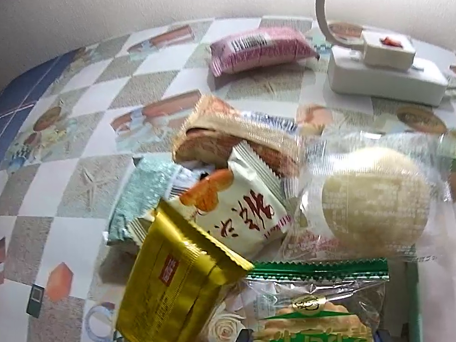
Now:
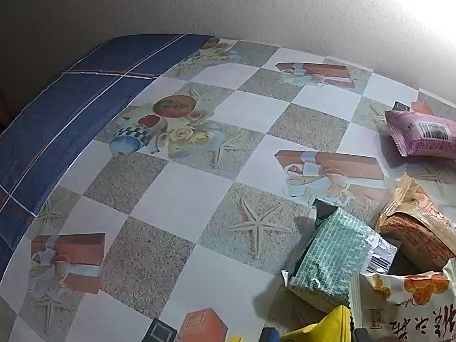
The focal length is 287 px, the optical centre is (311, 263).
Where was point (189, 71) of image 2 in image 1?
[60, 85]
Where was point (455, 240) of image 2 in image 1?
[247, 126]
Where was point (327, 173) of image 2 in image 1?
[150, 119]
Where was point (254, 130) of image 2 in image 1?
[98, 111]
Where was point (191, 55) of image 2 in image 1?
[63, 71]
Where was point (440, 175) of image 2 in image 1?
[271, 80]
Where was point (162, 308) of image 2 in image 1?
[36, 275]
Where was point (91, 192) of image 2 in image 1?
out of view
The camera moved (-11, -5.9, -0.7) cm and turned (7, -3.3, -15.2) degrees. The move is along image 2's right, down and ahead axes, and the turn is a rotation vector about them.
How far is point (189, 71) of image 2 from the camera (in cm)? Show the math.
Same point in image 1: (60, 85)
Lens distortion: too large to triangulate
Estimated depth ≈ 27.8 cm
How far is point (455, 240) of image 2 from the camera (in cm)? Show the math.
Same point in image 1: (247, 126)
Lens distortion: too large to triangulate
Estimated depth ≈ 18.0 cm
